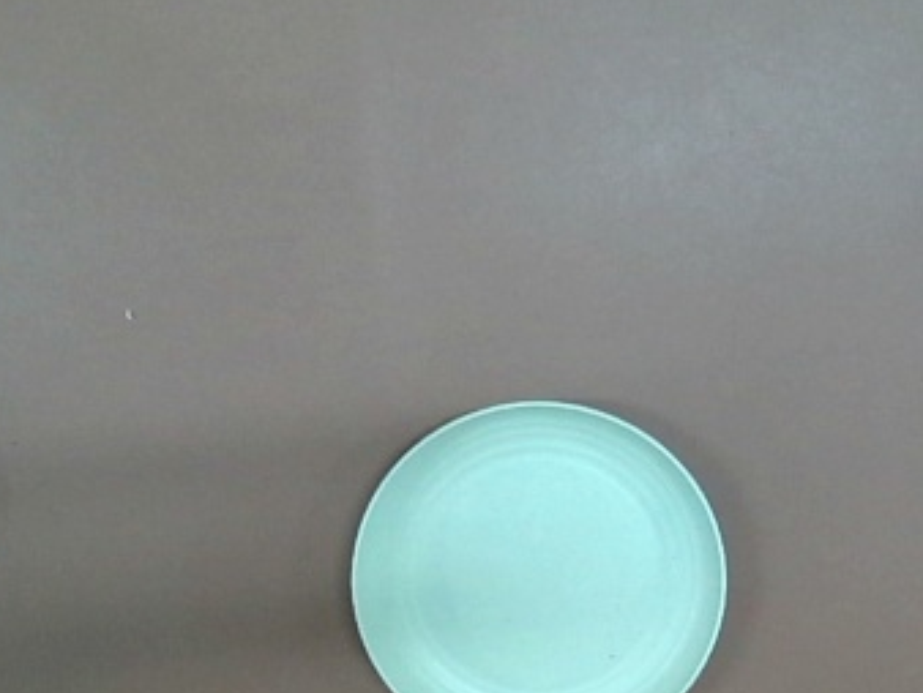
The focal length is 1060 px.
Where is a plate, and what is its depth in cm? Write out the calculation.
Position in the image: (536, 557)
Opposite edges: (353, 581), (725, 581)
Span in pixels = 725 - 353 = 372 px
Real span ~ 22.5 cm
Distance from the camera = focal length * real span / span in pixels = 1060 * 22.5 / 372 = 64.1 cm
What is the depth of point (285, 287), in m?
0.62
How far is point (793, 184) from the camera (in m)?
0.61
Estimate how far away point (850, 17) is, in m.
0.59
